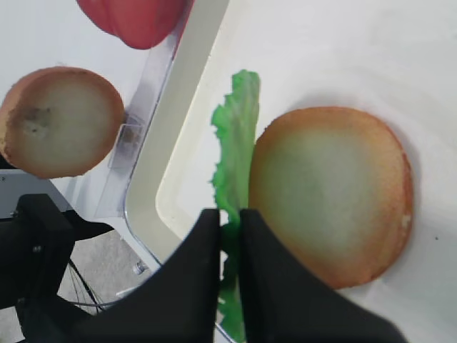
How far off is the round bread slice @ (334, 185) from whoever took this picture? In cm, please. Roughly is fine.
19 centimetres

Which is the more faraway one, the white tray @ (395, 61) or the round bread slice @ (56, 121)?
the round bread slice

